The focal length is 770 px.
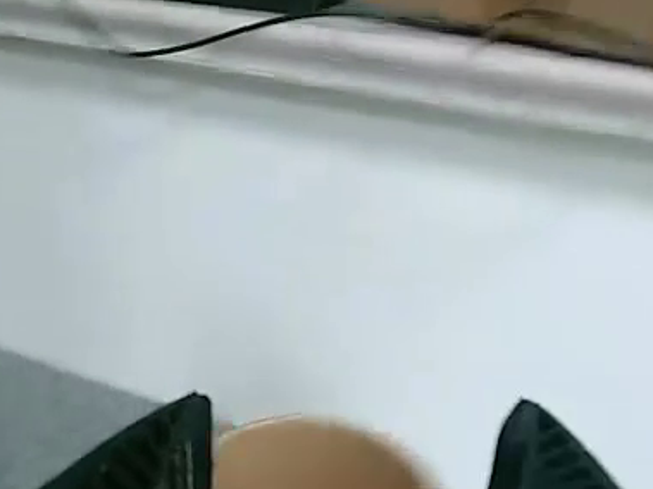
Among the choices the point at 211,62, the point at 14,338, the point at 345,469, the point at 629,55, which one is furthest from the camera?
the point at 14,338

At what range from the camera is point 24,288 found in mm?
553

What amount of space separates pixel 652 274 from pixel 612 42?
123mm

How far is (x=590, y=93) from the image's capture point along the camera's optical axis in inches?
13.95

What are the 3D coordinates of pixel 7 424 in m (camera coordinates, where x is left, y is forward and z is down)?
(0.207, 0.490, 0.117)

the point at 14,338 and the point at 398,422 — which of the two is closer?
the point at 398,422

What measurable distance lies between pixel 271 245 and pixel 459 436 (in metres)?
0.161

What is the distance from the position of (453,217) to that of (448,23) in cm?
10.3

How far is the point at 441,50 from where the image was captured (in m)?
0.371

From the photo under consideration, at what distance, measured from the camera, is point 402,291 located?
1.490 ft

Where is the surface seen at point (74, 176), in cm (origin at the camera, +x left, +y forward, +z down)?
(16.7, 50.5, -4.5)

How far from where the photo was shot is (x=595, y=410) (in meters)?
0.439

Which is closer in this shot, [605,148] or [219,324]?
[605,148]

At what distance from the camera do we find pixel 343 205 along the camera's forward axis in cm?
44.9

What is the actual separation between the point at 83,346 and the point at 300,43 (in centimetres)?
28.6

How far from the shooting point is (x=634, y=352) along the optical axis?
1.383ft

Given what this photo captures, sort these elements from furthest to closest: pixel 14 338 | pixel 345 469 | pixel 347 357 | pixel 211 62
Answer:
pixel 14 338 > pixel 347 357 > pixel 211 62 > pixel 345 469

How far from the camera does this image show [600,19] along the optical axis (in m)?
0.352

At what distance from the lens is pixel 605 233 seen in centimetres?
40.7

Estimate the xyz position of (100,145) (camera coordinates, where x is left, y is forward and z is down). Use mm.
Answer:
(145, 491, -64)

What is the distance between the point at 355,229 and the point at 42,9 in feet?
0.712

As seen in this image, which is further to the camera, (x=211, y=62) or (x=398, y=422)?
(x=398, y=422)

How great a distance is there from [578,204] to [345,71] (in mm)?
136
